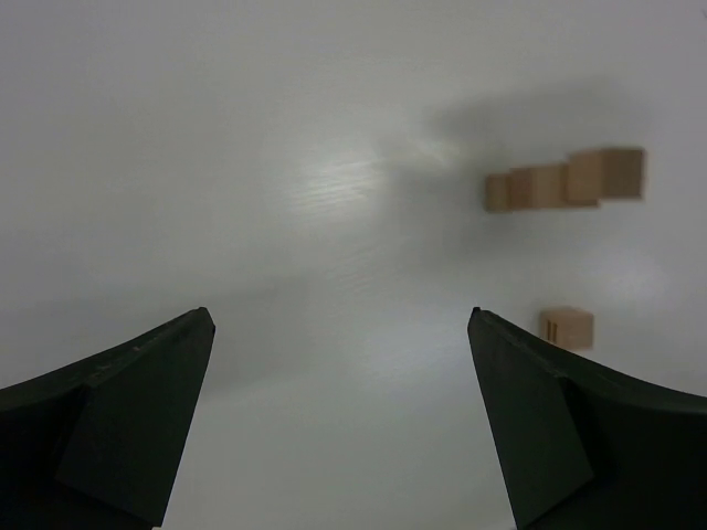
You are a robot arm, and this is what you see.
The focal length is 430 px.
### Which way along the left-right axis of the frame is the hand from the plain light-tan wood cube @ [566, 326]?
left

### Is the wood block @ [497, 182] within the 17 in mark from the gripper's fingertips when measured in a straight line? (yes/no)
yes

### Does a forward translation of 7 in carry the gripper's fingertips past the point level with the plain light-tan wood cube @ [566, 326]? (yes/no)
yes

